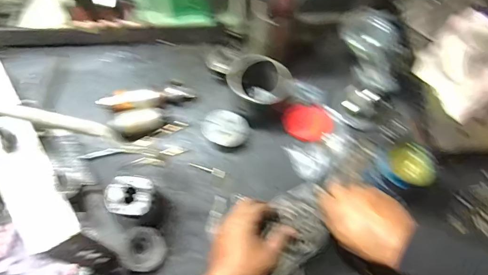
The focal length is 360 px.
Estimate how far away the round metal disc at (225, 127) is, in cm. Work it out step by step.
Opposite edges: (201, 130), (250, 130)
Actual size ≈ 10.5 cm
Size in pixels = 250 - 201 = 49 px
Depth = focal length × actual size / size in pixels = 360 × 10.5 / 49 = 77.1 cm
